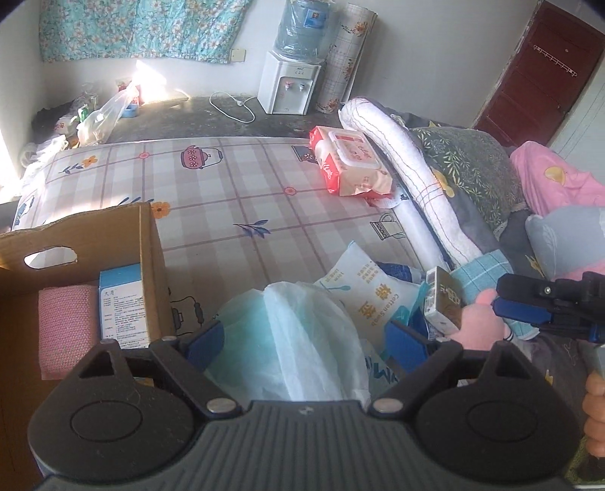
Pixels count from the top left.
Locate a cardboard box with one point. Write "N/A" for anything that's not in the picture.
x=95, y=234
is there a blue-white carton here
Return a boolean.
true
Depth estimate for pixel x=244, y=147, please. Give it in centimeters. A rough figure will do. Digits only.
51
From the camera, how far is the thin plastic bag seen at x=287, y=332, in centimeters? A rough figure will do. Digits only. Write "N/A" for anything that's not in the picture.
22
Do you have the rolled white blanket in sight? Return a boolean.
true
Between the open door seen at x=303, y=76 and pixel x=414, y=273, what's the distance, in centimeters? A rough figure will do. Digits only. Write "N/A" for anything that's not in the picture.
N/A
